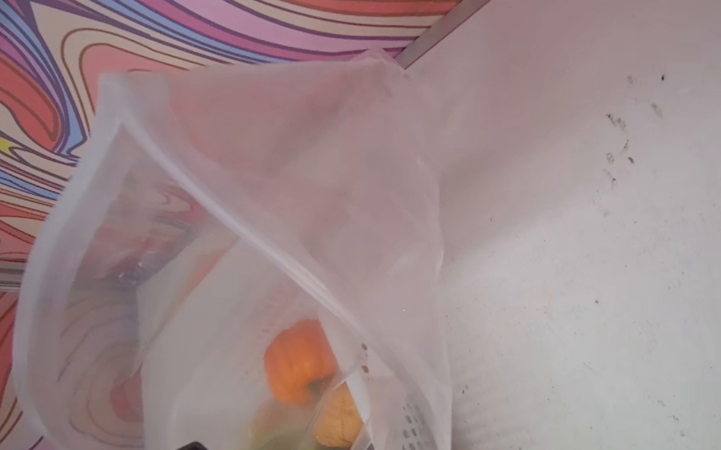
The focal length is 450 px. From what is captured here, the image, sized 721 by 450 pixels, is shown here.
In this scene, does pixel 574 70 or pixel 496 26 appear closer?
pixel 574 70

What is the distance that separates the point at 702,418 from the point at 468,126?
27.8 cm

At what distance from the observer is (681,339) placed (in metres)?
0.249

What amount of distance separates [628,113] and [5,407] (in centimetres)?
89.3

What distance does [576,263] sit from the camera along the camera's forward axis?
0.308 m

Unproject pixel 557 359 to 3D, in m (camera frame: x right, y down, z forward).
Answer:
(0.146, 0.094, 0.306)

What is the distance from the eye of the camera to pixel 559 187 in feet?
1.076

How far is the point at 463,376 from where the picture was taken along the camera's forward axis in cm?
36.2

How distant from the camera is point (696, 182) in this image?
0.260 m

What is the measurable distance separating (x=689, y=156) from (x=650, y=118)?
38 mm

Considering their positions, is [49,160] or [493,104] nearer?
[493,104]

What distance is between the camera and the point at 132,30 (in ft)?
1.528

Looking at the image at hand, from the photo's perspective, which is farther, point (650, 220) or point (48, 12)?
point (48, 12)

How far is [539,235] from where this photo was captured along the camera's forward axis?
0.333 m

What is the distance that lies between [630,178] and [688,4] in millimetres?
115

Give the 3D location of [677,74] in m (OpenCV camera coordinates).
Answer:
(0.215, -0.097, 0.279)

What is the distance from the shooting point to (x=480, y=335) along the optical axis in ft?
1.169
